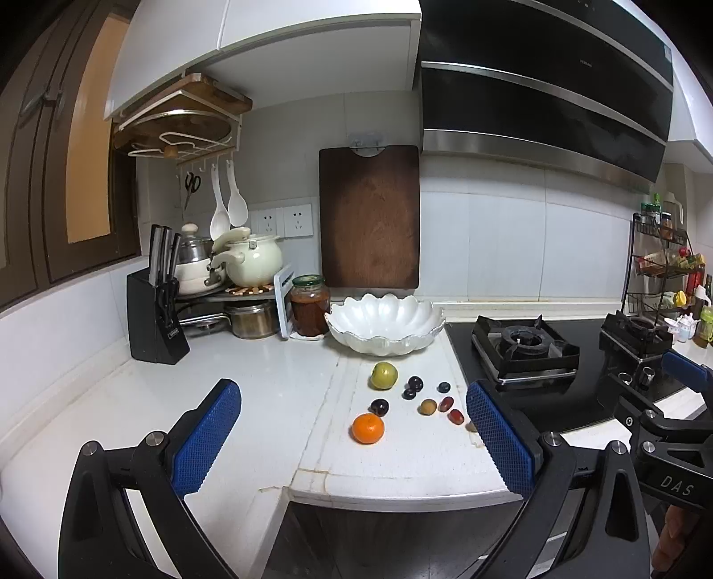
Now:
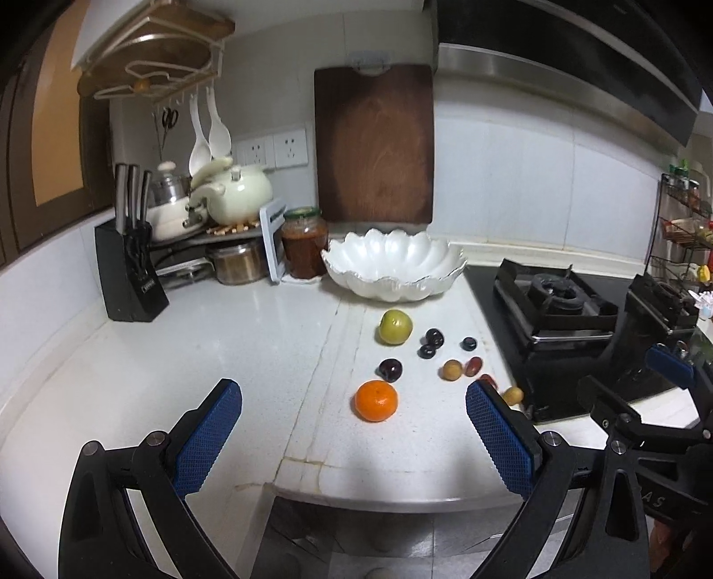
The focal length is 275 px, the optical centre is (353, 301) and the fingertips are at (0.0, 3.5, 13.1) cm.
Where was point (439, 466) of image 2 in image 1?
[417, 475]
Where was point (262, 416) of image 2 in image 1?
[279, 439]
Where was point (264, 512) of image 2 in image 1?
[281, 511]
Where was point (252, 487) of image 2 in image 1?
[273, 490]
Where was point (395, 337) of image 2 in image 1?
[384, 383]
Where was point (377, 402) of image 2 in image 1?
[369, 428]
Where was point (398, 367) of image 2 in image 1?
[385, 405]
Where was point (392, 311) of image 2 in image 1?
[382, 363]
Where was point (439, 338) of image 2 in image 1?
[419, 383]
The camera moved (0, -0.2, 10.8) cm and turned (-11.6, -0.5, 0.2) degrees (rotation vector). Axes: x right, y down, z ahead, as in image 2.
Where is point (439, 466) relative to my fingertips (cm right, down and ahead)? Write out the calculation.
Same point in image 1: (417, 475)
Lens distortion: too large to triangulate
Depth by eye: about 21.9 cm
Right of the camera: about 8.3 cm
Down from the camera: about 15.9 cm
From the fingertips = (right, down, depth) - fingertips = (8.3, 15.9, 21.9) - (0.0, 3.5, 13.1) = (8.3, 12.4, 8.8) cm
Between the fingers? no
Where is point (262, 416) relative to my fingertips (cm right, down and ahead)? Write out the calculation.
Same point in image 1: (279, 439)
Lens distortion: too large to triangulate
Depth by eye: about 28.4 cm
Right of the camera: about -10.4 cm
Down from the camera: about 13.2 cm
From the fingertips = (right, down, depth) - fingertips = (-10.4, 13.2, 28.4) - (0.0, 3.5, 13.1) = (-10.4, 9.7, 15.3) cm
Between the fingers? no
